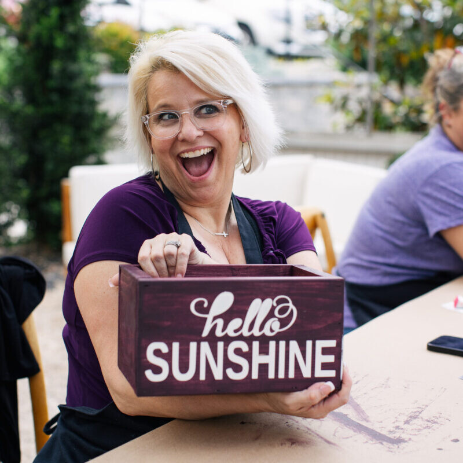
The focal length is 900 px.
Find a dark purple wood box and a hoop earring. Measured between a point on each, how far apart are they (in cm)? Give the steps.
Dark purple wood box: at (229, 329), depth ≈ 104.8 cm
Hoop earring: at (250, 157), depth ≈ 155.0 cm
Difference across the image ≈ 24.3 cm
Depth difference = 155.0 - 104.8 = 50.2 cm
Straight-line distance = √(difference across the image² + depth difference²) = √(24.3² + 50.2²) = 55.8 cm
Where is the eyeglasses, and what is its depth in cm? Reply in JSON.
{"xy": [197, 117], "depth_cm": 137.6}
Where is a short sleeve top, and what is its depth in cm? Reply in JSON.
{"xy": [125, 242], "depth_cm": 123.7}
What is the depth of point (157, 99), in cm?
137.2
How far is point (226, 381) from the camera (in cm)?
105.6
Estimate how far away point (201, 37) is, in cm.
136.9
